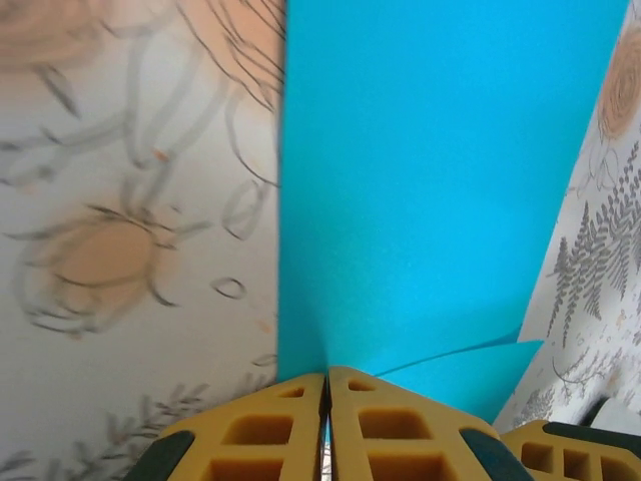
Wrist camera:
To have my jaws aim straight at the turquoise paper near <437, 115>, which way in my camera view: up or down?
up
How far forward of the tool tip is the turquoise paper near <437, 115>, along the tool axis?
2.3cm
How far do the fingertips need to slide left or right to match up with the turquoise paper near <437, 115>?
right: 2.5cm
